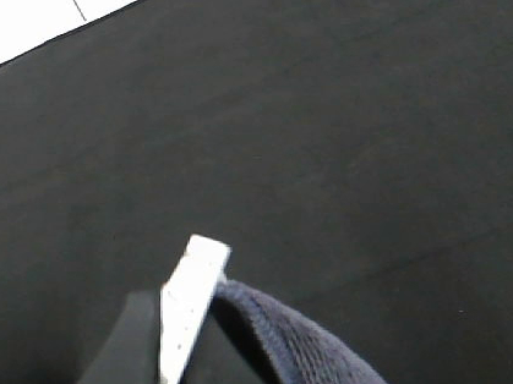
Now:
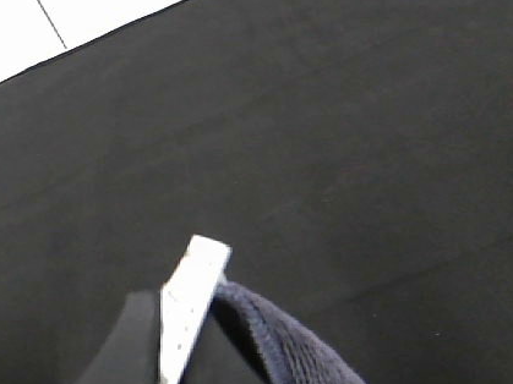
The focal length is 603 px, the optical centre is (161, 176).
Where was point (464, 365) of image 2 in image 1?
[488, 342]
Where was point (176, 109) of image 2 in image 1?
[197, 82]
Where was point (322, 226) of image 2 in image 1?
[344, 202]
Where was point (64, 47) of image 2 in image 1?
[83, 19]
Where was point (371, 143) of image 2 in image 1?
[396, 118]
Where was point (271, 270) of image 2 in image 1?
[291, 245]
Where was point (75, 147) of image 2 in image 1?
[94, 120]
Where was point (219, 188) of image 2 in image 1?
[240, 163]
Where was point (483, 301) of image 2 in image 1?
[508, 278]
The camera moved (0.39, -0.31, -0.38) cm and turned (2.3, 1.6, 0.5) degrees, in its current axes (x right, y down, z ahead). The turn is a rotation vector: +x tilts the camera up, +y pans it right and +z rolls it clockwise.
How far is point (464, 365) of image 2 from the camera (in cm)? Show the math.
Same point in image 1: (488, 342)
Lens distortion: small
Without the rotation = (488, 342) rotated by (-2.3, -1.6, -0.5) degrees = (472, 363)
Parallax in x = 472 - 464 = 8 px, too small to triangulate
Depth ≈ 44.8 cm
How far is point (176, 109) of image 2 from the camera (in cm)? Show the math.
Same point in image 1: (197, 82)
Lens distortion: small
Without the rotation = (197, 82) rotated by (-2.3, -1.6, -0.5) degrees = (179, 107)
Parallax in x = 179 - 176 = 3 px, too small to triangulate
Depth ≈ 77.2 cm
